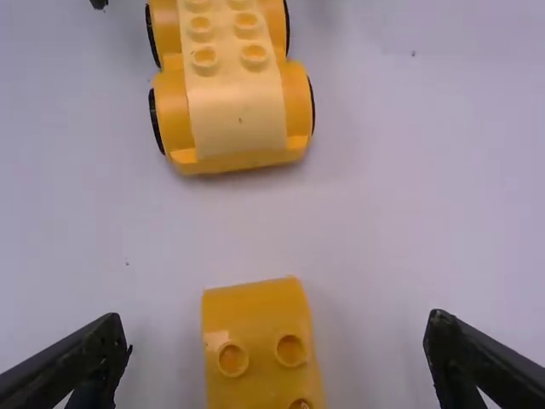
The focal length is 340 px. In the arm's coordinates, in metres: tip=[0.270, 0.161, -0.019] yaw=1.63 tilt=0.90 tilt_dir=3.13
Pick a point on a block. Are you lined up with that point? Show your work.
Block: pixel (259, 332)
Where the gripper would land if lowered vertically: (276, 330)
Gap right in the image ≈ -0.005 m
Gap up in the image ≈ -0.001 m
Image right, in the arm's axes = (cos(yaw), sin(yaw)) = (cos(1.63), sin(1.63)) = (-0.059, 0.998)
Image up, in the arm's axes = (-sin(yaw), cos(yaw)) = (-0.998, -0.059)
Move = gap right * image right + gap up * image up = -0.005 * (-0.059, 0.998) + (-0.001) * (-0.998, -0.059) = (0.001, -0.005) m
Target = tip + move = (0.270, 0.161) + (0.001, -0.005) = (0.271, 0.156) m
Distance to move = sqrt(0.001^2 + (-0.005)^2) = 0.005 m
Lined up (within 0.02 m)? 0.005 < 0.02, so yes
